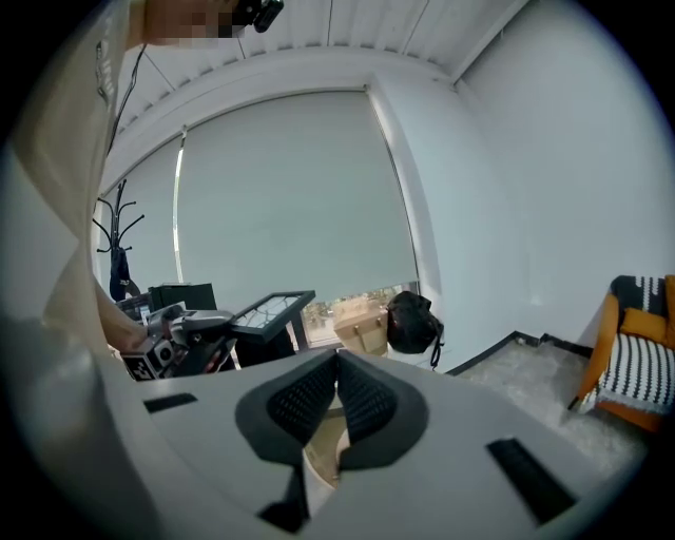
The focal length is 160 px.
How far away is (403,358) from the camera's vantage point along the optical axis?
864 mm

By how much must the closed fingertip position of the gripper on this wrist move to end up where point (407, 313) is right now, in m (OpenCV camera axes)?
(0.366, 0.177, 0.680)

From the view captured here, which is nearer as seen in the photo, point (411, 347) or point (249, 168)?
point (411, 347)

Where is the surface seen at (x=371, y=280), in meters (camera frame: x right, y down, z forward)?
(0.210, 0.065, 1.020)

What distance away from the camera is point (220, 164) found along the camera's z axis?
0.894 meters

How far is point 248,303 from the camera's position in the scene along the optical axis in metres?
0.940

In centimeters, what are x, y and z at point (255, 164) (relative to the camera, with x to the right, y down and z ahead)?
(-58.6, -74.5, 92.4)

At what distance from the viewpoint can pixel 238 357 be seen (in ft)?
2.368

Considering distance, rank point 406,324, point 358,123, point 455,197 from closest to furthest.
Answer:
point 406,324, point 455,197, point 358,123

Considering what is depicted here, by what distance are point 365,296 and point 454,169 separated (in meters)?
1.205

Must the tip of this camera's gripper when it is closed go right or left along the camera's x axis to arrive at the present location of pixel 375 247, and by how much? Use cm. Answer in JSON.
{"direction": "right", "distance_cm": 24.6}

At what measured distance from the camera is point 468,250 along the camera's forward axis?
877 millimetres

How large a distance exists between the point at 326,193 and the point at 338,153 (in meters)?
0.335

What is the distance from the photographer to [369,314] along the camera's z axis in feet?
3.094

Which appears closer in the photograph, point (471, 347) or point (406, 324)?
point (406, 324)

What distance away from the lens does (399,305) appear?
34.25 inches

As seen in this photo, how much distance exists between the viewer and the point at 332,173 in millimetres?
981

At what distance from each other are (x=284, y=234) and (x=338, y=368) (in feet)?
3.175

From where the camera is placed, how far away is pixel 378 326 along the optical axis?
899mm

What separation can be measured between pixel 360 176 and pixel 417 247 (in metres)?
0.627

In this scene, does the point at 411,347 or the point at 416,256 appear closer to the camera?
the point at 411,347

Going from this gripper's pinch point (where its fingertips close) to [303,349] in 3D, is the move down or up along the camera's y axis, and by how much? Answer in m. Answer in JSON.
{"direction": "down", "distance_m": 0.506}

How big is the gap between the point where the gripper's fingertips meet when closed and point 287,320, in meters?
0.141

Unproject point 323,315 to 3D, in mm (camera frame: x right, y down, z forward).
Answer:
(-132, 378, 1281)

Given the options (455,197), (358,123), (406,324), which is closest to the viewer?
(406,324)

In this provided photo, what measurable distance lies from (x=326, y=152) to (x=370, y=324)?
1182 millimetres

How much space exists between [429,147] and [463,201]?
434 mm
